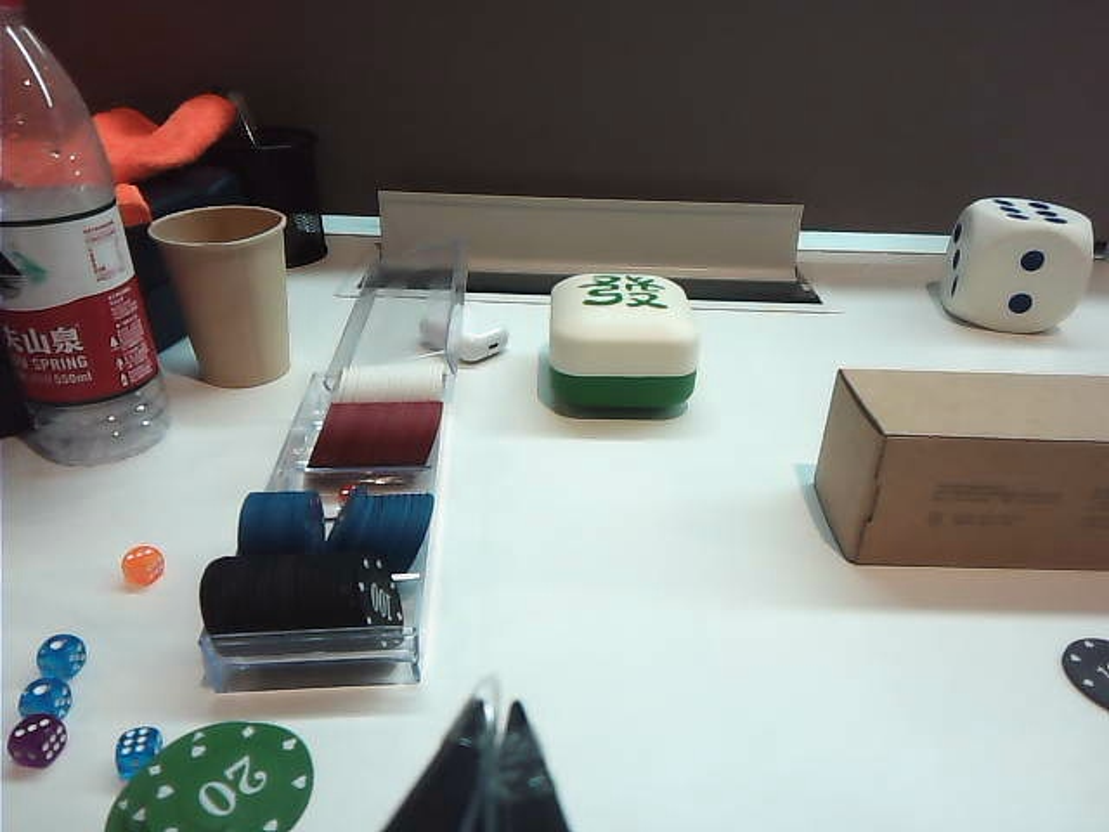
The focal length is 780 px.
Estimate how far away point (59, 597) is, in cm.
32.4
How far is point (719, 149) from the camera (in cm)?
69.4
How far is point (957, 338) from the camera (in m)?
0.575
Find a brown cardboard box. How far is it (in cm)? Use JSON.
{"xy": [945, 468], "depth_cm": 33.0}
